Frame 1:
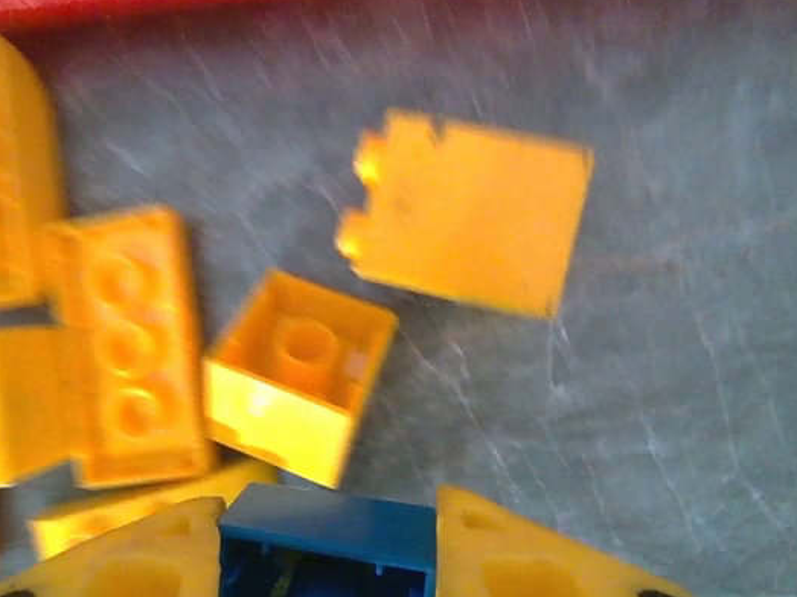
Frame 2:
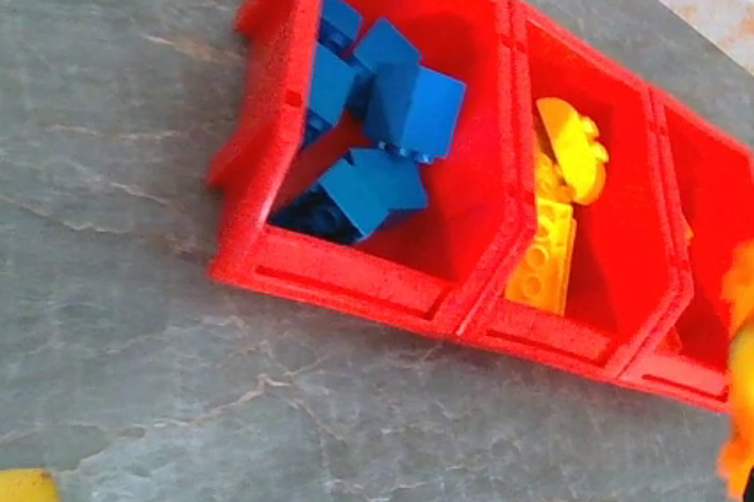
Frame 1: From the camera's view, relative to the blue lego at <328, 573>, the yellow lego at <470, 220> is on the right.
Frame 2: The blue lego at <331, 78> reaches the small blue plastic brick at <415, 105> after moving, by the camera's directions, 40 mm right, 14 mm down and 6 mm back.
